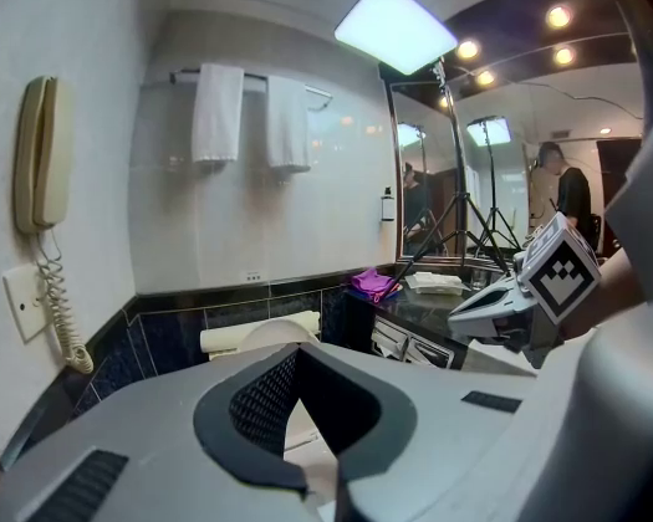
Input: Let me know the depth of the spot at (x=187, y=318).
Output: About 52.3 centimetres
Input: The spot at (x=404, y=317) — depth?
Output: About 62.3 centimetres
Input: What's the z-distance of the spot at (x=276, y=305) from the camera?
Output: About 69.8 centimetres
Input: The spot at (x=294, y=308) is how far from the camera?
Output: About 74.2 centimetres
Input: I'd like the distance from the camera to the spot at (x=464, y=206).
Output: About 65.7 centimetres
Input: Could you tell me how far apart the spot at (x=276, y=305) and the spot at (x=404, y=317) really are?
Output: About 46.4 centimetres
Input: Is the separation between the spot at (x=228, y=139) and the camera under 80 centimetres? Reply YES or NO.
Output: YES
